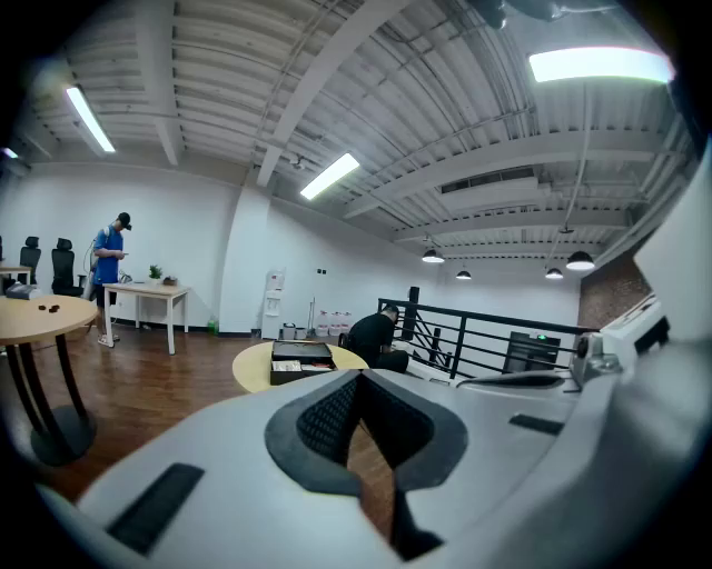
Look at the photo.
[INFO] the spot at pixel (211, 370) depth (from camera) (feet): 4.4
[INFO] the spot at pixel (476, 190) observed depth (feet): 6.1
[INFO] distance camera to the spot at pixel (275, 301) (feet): 8.8
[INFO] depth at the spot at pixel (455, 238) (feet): 14.4
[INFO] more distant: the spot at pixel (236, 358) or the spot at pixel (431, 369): spot at pixel (431, 369)
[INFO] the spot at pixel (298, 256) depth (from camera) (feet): 10.4
